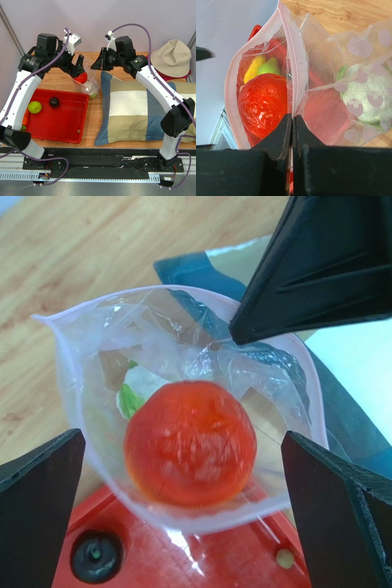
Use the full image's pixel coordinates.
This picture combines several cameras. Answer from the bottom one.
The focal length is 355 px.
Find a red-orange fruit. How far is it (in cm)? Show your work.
Location: (192, 442)
Endpoints: (123, 444), (256, 444)
Size in pixels = 256 - 123 = 133 px
Real size ≈ 7.0 cm
Depth = focal length * real size / size in pixels = 355 * 7.0 / 133 = 18.7 cm
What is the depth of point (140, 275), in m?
0.51
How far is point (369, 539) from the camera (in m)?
0.08
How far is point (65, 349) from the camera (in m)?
0.19
